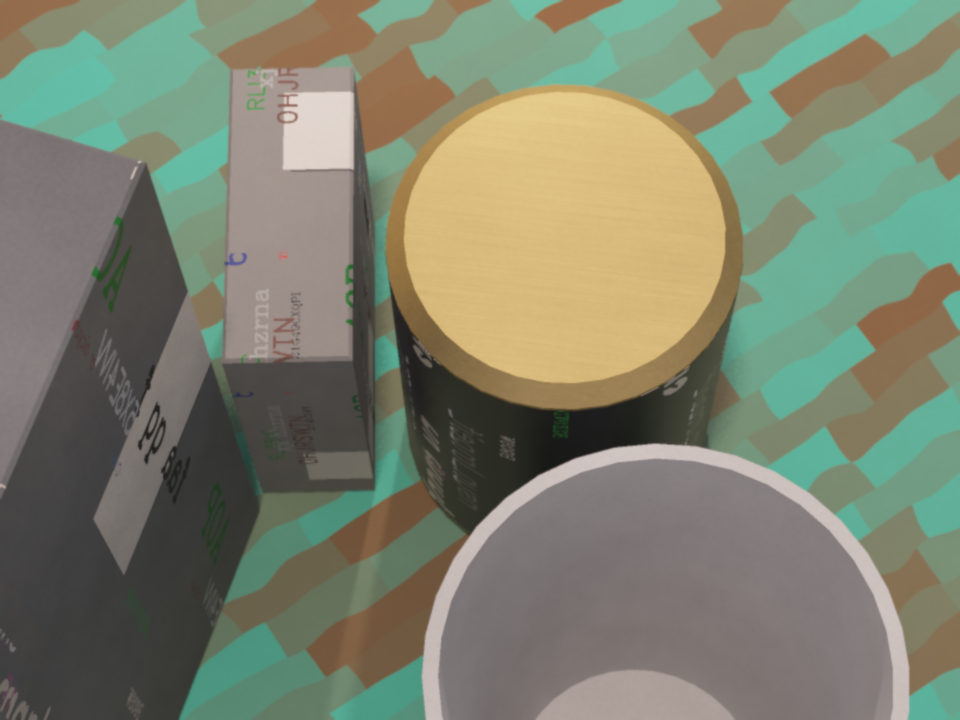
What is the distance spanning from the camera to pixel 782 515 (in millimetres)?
452

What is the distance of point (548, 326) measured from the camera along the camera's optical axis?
1.520 feet

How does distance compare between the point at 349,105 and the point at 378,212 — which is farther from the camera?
the point at 378,212

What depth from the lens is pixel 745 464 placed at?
17.62 inches

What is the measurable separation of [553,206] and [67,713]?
0.141 meters

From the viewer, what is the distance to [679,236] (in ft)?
1.544

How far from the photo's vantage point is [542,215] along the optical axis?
1.551 feet

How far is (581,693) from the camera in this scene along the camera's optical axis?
1.781 feet

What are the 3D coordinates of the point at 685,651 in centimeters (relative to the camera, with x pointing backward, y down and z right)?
(-52.9, 6.7, 4.7)

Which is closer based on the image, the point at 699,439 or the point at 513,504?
the point at 513,504

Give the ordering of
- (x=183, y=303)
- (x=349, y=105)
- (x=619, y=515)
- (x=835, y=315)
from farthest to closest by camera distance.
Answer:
(x=835, y=315) → (x=349, y=105) → (x=619, y=515) → (x=183, y=303)

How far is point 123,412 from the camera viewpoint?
423mm

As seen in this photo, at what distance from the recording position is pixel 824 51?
61.2cm

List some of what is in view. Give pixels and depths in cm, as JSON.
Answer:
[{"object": "box", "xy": [300, 279], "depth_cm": 49.4}]

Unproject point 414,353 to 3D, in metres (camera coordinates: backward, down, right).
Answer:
(-0.478, -0.001, -0.014)

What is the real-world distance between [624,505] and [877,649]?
0.059 meters

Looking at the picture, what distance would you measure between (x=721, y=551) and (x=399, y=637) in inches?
4.15

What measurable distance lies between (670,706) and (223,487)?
0.118 meters
